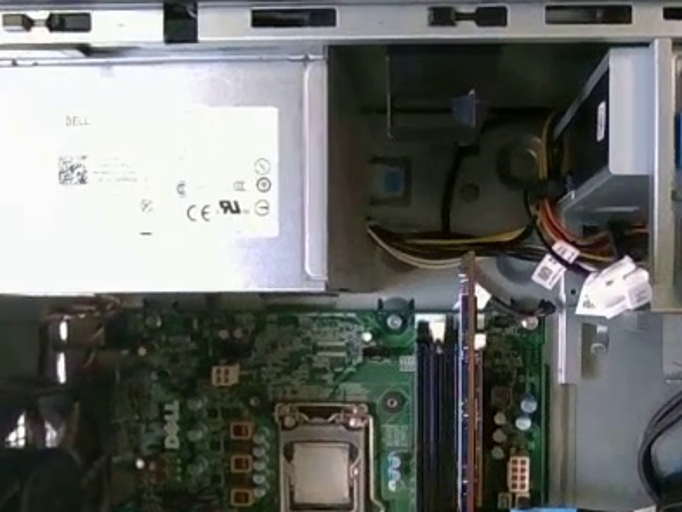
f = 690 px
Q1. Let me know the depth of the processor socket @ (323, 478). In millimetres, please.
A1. 362

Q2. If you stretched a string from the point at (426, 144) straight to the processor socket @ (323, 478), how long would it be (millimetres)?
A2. 189

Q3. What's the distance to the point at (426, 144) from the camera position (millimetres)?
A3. 380

